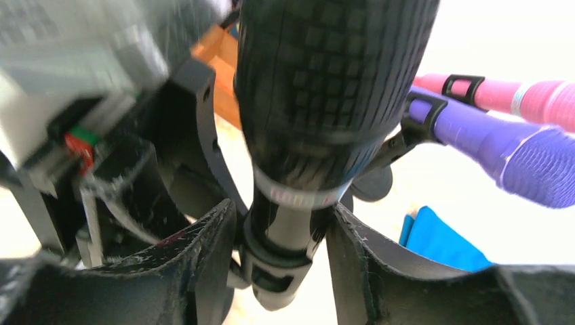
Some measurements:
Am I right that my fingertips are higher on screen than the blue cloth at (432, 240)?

yes

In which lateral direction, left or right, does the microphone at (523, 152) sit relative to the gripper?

right

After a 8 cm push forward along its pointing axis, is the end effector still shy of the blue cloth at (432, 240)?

yes

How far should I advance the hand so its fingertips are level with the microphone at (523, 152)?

approx. 4.0 cm

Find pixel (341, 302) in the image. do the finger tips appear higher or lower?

higher

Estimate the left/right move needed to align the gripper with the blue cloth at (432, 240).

23.1 cm right

